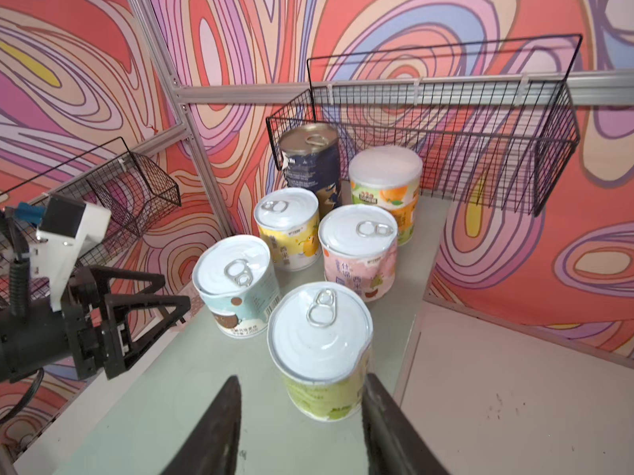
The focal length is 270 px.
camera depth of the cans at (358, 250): 245 mm
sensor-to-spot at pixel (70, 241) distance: 216 mm
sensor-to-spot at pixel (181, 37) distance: 620 mm
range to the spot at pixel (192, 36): 605 mm
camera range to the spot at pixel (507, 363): 560 mm
